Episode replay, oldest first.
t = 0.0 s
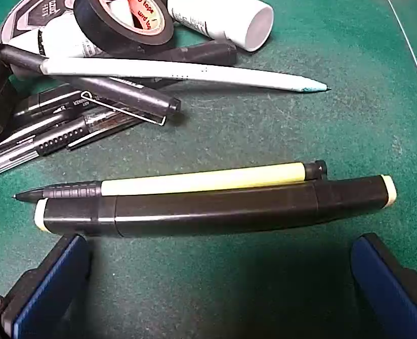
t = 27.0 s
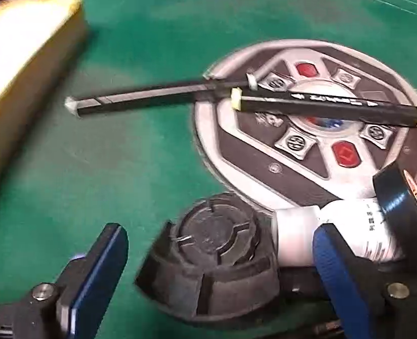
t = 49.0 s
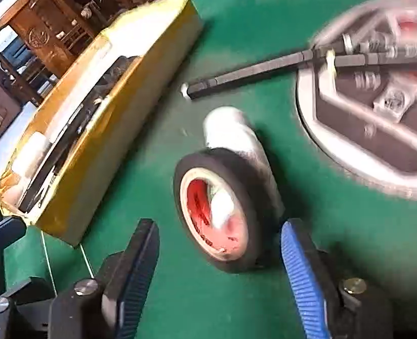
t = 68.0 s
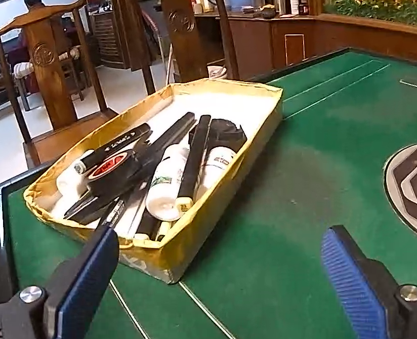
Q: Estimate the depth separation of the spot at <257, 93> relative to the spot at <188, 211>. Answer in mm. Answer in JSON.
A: {"result_mm": 184}
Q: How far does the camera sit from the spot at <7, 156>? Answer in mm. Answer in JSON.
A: {"result_mm": 2258}
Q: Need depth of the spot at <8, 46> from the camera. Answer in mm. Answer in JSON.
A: {"result_mm": 3442}
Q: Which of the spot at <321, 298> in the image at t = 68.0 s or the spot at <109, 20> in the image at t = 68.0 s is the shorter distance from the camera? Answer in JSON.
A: {"result": "spot at <321, 298> in the image at t = 68.0 s"}
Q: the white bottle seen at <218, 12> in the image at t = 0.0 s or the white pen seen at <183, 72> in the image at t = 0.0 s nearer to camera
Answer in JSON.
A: {"result": "white pen"}
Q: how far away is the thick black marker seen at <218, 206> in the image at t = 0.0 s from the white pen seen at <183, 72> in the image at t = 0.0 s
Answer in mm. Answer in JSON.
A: {"result_mm": 65}
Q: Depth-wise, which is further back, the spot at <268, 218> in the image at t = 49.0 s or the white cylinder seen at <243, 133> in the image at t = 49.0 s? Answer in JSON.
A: {"result": "white cylinder seen at <243, 133> in the image at t = 49.0 s"}
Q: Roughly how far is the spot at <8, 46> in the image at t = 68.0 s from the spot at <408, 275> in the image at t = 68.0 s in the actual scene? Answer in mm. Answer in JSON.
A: {"result_mm": 4728}
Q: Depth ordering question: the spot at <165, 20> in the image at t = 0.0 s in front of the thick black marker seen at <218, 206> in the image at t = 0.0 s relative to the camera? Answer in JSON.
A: {"result": false}
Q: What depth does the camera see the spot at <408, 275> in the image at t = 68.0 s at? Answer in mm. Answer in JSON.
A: {"result_mm": 191}
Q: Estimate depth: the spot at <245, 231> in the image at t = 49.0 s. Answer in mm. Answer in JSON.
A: {"result_mm": 135}
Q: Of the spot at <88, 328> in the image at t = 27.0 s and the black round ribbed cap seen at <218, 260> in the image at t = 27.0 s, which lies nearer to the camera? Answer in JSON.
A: {"result": "spot at <88, 328> in the image at t = 27.0 s"}
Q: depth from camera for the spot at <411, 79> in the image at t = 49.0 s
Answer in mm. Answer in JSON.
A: {"result_mm": 160}
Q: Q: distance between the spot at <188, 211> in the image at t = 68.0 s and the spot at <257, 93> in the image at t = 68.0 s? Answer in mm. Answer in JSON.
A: {"result_mm": 242}
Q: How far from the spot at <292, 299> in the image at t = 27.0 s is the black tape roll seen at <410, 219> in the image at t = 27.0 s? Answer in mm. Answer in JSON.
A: {"result_mm": 67}
